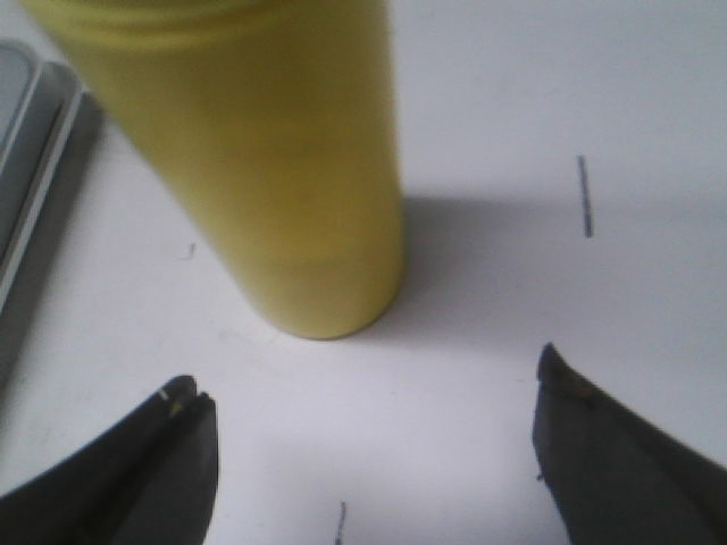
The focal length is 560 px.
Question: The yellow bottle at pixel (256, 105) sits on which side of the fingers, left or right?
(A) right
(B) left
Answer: B

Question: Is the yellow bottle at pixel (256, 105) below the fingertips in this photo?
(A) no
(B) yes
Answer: A

